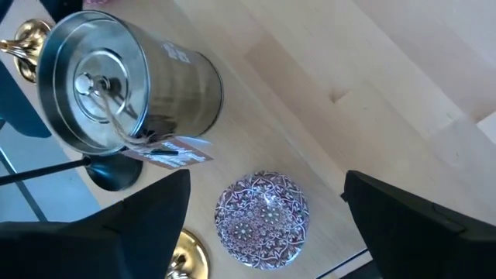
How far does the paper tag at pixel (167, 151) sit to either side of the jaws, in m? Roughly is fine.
left by 0.06
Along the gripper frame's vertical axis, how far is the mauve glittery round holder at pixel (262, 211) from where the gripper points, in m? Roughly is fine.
down by 0.05
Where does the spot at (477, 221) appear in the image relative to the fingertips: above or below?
Below.
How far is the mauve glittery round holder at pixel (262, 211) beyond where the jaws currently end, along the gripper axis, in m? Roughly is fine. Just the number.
0.04
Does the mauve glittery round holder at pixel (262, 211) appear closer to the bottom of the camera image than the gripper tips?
Yep.
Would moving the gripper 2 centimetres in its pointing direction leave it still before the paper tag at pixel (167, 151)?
Yep.
